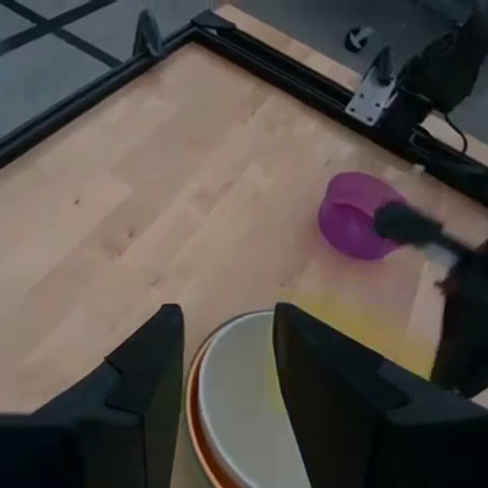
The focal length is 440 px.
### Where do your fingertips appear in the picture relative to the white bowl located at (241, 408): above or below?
above

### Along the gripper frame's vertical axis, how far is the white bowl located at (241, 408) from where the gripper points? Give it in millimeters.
166 down

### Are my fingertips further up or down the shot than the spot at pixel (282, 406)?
up

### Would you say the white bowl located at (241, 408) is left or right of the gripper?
right

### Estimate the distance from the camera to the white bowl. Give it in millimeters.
324

